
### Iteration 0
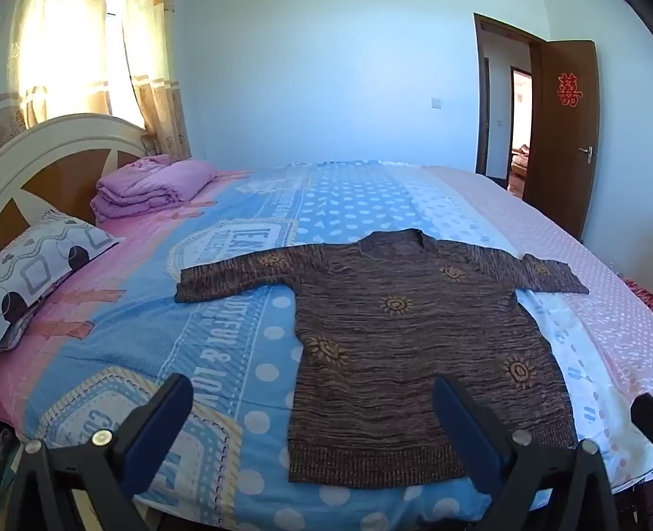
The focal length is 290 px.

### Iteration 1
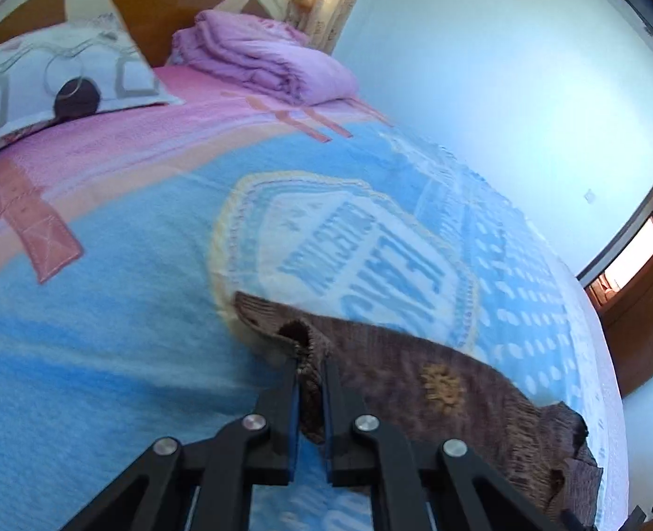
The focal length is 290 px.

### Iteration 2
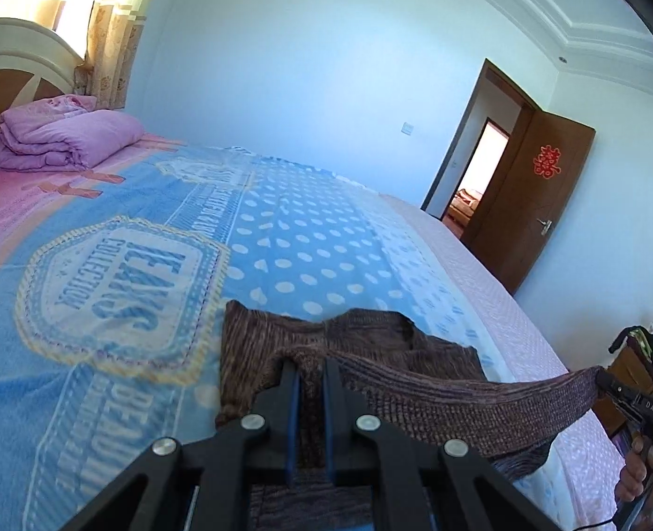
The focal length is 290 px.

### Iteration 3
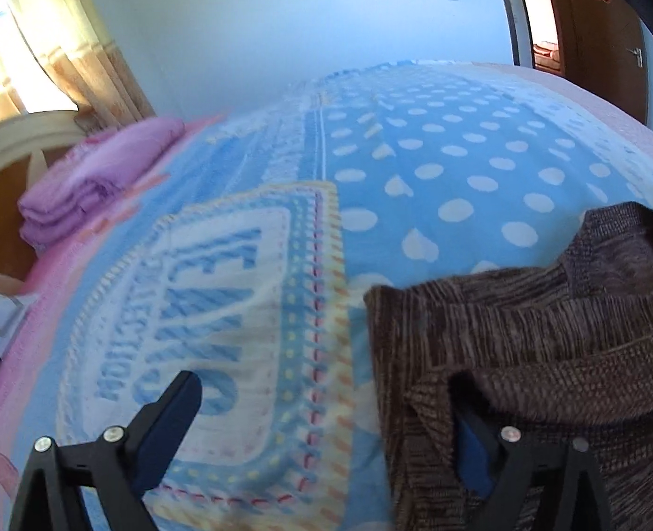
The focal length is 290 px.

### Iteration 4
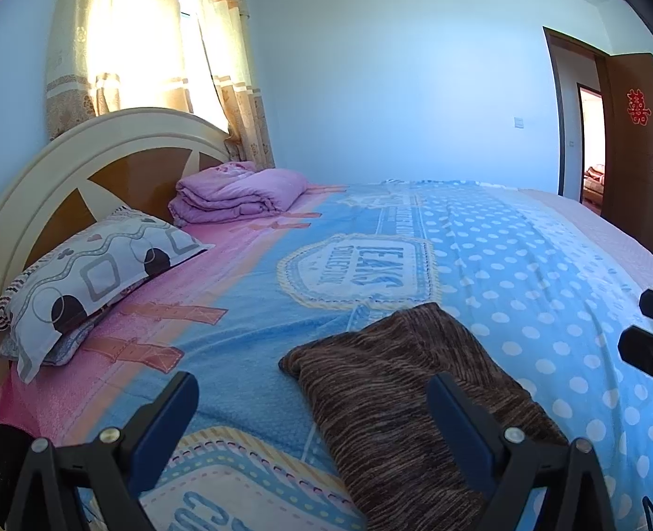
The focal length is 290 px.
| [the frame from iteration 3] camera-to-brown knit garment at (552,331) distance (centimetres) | 11 |
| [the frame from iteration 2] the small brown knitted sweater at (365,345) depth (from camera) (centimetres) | 37 |
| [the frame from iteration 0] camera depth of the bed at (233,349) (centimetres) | 34 |
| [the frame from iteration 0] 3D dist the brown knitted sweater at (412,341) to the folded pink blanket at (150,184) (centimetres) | 102 |
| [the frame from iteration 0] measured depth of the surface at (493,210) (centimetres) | 82 |
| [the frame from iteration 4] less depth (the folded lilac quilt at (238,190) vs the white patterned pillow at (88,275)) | white patterned pillow |
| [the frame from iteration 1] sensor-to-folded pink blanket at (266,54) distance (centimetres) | 52 |
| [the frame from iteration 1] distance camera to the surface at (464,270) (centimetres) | 36 |
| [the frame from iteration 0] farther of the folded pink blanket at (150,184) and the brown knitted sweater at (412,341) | folded pink blanket |
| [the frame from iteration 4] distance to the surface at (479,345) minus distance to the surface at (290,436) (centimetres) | 4 |
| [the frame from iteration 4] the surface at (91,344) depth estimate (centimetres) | 28 |
